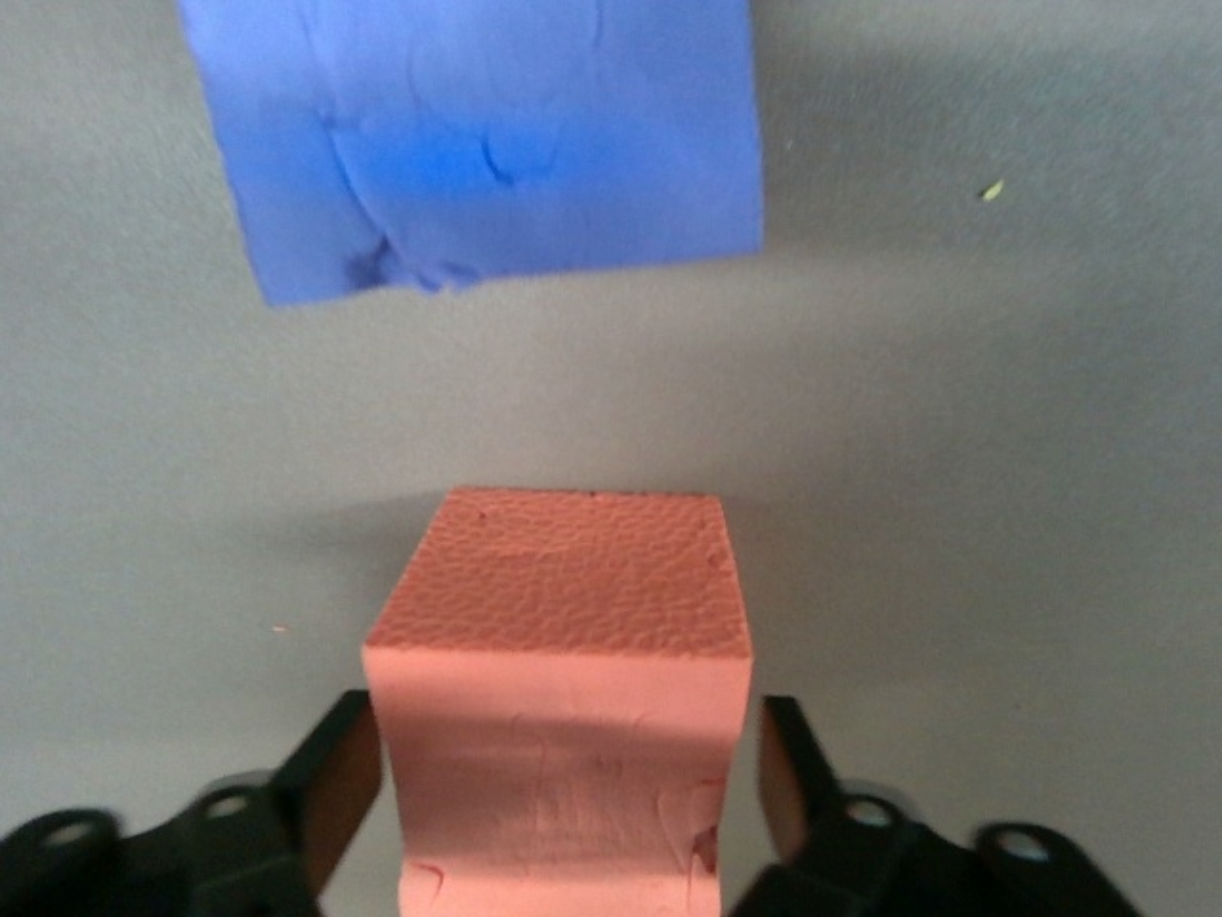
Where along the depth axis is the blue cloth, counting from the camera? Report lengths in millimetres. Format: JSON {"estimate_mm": 81}
